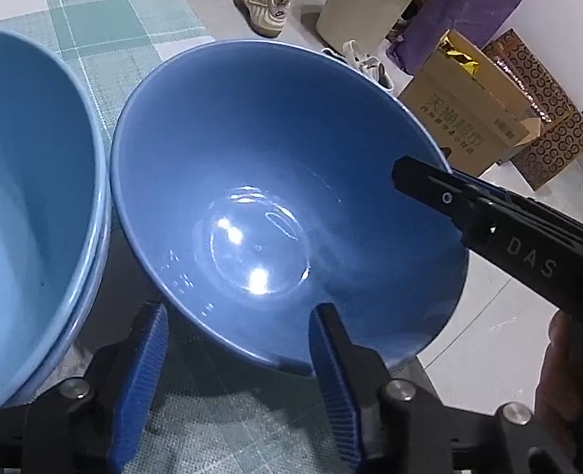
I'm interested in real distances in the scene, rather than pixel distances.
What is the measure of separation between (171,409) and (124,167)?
0.14 m

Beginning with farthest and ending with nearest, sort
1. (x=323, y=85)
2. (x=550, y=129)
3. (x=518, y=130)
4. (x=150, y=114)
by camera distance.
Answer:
(x=550, y=129)
(x=518, y=130)
(x=323, y=85)
(x=150, y=114)

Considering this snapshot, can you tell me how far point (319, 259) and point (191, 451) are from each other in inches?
5.42

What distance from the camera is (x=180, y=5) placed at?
0.37 m

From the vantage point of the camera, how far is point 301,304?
227mm

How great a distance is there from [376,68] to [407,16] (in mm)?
455

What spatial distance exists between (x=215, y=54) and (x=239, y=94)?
3.0 centimetres

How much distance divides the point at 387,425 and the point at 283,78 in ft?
0.70

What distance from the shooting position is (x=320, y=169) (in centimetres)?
25.6

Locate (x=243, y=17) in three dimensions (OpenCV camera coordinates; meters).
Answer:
(-0.145, -0.744, 1.216)

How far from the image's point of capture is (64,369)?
189 mm

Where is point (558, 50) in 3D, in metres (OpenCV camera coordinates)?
(1.217, -0.767, 1.348)

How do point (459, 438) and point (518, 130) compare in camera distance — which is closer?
point (459, 438)

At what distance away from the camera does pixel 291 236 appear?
25.3 centimetres

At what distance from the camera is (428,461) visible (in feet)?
0.20

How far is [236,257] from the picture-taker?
0.23m

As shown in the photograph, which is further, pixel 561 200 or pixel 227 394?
pixel 561 200

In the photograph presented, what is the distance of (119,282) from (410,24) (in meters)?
1.56

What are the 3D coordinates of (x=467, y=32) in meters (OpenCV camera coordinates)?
(0.724, -0.775, 1.330)

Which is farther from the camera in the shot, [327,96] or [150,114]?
[327,96]

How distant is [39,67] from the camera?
0.486 ft

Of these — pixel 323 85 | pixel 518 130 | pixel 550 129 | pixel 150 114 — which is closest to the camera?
pixel 150 114

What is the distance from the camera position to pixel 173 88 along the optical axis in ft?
0.65
